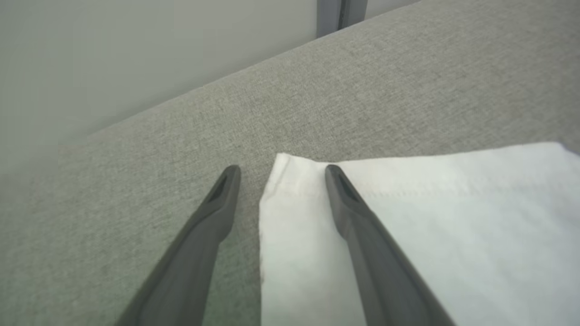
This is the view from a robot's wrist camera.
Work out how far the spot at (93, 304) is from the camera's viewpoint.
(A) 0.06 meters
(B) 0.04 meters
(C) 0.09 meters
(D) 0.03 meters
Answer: C
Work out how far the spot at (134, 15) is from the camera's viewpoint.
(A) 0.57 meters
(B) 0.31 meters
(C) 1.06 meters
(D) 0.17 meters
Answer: B
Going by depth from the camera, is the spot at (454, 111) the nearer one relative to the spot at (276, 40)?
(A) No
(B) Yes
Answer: B
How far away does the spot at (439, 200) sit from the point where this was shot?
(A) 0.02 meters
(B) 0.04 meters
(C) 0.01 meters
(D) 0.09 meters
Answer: D
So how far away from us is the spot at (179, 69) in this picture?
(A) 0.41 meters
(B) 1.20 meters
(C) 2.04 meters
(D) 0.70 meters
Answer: A
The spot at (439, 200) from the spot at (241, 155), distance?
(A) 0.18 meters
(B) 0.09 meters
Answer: B
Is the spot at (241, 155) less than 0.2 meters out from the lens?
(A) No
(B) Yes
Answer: B
